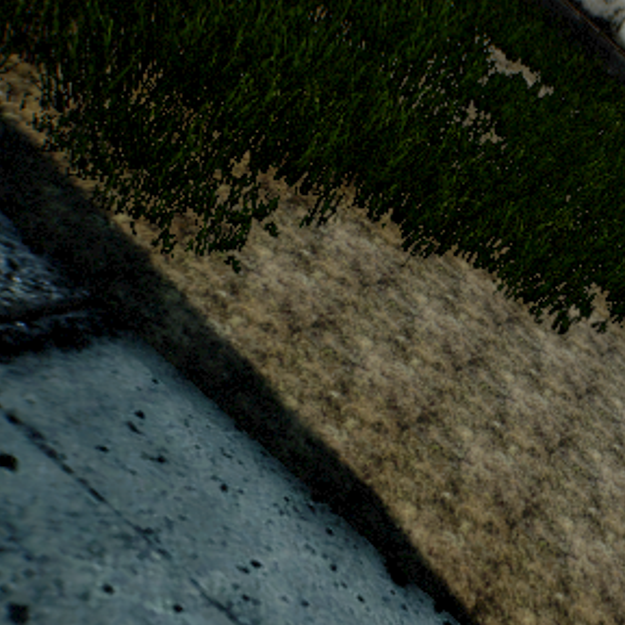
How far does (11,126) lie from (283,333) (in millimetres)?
2158

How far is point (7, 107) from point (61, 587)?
365cm

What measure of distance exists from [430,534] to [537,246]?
4082 mm

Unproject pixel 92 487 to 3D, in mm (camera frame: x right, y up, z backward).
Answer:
(-899, -751, -3035)

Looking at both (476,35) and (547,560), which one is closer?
(547,560)

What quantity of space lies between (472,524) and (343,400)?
1174 mm

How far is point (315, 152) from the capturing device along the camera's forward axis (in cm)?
599

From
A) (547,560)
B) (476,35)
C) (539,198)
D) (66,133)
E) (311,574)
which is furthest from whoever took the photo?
(476,35)

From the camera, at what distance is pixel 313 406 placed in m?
4.44

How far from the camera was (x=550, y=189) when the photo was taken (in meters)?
8.49

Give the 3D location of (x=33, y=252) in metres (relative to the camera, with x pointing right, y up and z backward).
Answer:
(-1.52, 0.30, -4.31)

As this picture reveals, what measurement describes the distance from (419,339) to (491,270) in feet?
5.49

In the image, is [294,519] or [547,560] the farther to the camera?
[547,560]

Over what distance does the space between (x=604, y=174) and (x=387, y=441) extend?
716 centimetres

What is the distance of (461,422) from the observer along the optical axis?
4983 millimetres

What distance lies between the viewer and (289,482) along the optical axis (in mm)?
3890

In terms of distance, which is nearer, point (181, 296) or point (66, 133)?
point (181, 296)

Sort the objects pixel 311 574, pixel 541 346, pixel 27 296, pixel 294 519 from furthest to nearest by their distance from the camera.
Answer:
pixel 541 346 → pixel 27 296 → pixel 294 519 → pixel 311 574

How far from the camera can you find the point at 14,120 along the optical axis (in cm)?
512

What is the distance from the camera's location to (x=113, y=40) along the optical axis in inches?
236

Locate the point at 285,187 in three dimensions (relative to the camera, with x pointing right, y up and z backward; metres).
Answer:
(-0.18, 1.00, -6.12)

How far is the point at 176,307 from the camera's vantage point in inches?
179

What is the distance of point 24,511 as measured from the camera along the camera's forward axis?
2.74 meters
